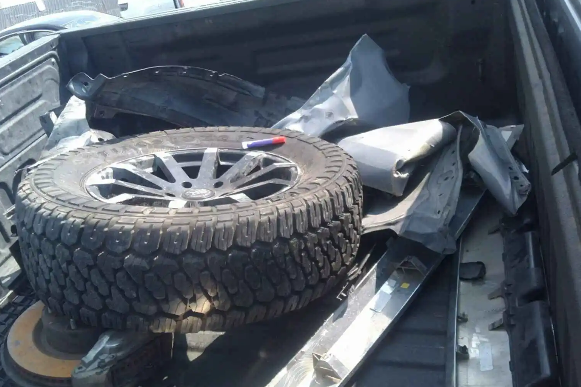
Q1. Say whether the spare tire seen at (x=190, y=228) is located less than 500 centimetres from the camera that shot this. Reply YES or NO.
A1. YES

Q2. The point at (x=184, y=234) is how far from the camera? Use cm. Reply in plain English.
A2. The distance between the lens and the point at (x=184, y=234) is 199 centimetres.

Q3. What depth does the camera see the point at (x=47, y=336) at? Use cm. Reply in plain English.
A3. Seen from the camera, the point at (x=47, y=336) lies at a depth of 216 centimetres.

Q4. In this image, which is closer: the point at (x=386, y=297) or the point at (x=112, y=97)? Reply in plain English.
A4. Between the point at (x=386, y=297) and the point at (x=112, y=97), the one closer to the camera is the point at (x=386, y=297).

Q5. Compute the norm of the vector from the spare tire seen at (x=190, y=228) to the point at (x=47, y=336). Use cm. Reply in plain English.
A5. A string stretched from the spare tire seen at (x=190, y=228) to the point at (x=47, y=336) would measure 49 centimetres.

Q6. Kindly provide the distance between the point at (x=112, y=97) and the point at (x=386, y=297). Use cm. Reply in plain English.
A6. The real-world distance between the point at (x=112, y=97) and the point at (x=386, y=297) is approximately 124 centimetres.

